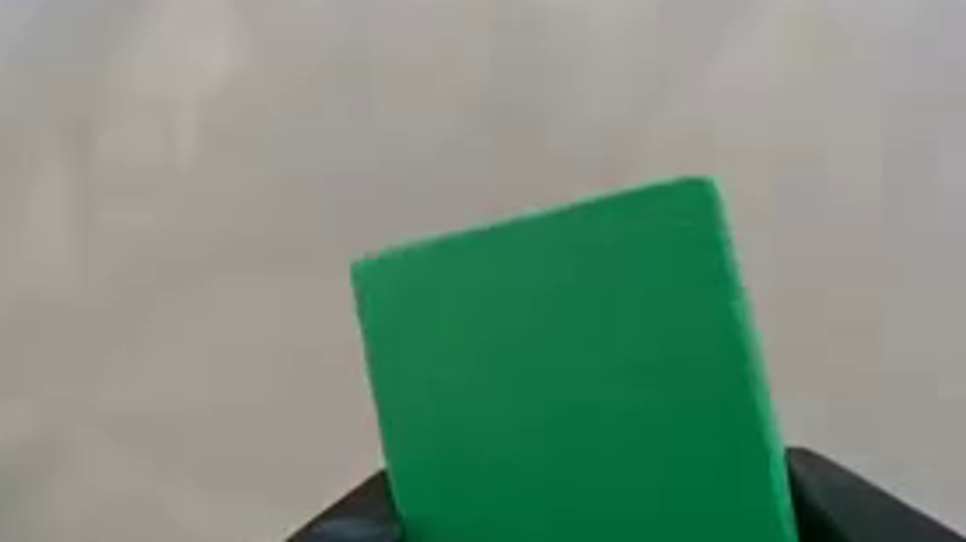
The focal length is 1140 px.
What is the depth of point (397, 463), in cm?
8.8
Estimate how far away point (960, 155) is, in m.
0.203
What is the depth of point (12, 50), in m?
0.179
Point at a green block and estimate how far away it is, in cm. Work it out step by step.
Position in the image: (561, 354)
Opposite edges: (400, 514), (778, 441)
Size in the image = √((778 - 400)² + (514 - 441)²) = 385 px
Real size ≈ 2.9 cm
Distance = focal length · real size / size in the image = 1140 · 2.9 / 385 = 8.6 cm
